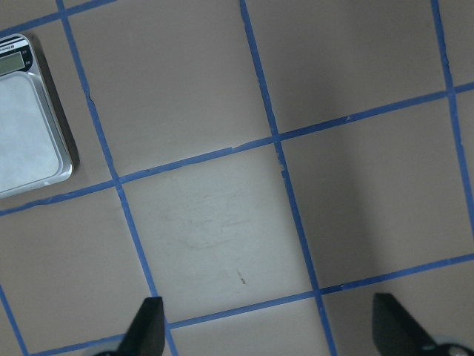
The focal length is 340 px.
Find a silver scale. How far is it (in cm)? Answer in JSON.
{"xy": [26, 125], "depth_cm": 45.8}
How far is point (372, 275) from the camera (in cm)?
50.6
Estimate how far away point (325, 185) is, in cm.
48.9
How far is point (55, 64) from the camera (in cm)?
48.0
